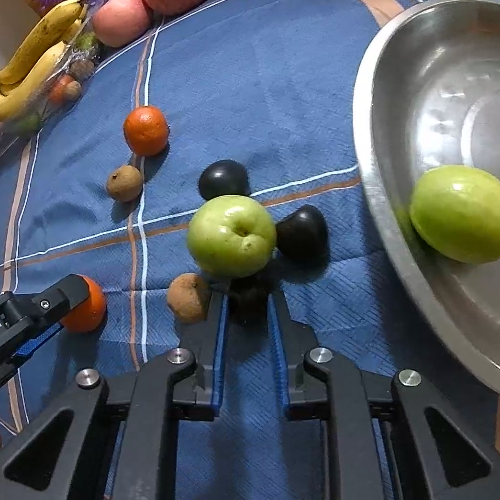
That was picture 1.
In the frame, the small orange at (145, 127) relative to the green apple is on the left.
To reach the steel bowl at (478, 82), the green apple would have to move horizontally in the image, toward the right.
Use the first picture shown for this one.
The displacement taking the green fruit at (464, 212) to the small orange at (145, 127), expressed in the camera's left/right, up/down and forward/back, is 15 centimetres left, 6 centimetres up and 9 centimetres forward.
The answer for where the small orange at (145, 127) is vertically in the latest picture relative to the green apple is up.
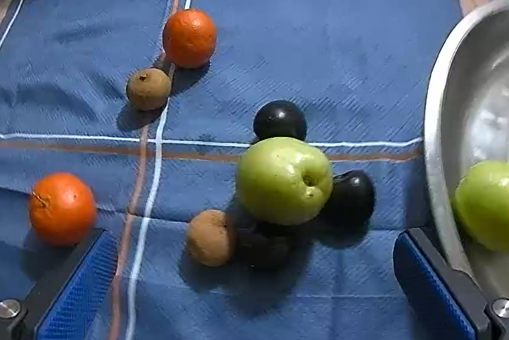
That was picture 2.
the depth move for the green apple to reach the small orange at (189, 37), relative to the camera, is farther
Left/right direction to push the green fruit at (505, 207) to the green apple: left.
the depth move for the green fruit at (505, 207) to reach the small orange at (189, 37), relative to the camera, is farther
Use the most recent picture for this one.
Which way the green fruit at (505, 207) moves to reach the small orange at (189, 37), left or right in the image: left.
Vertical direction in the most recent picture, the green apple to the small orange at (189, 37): up.
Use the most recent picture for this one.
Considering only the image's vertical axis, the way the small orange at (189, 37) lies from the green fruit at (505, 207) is up.
